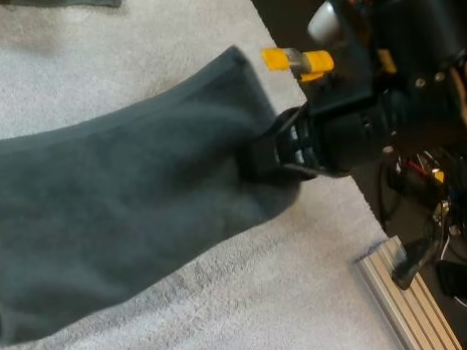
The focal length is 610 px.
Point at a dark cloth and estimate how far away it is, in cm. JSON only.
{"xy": [65, 221], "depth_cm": 46.5}
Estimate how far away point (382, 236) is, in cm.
71.0
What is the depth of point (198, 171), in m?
0.547
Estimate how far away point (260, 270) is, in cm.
57.9
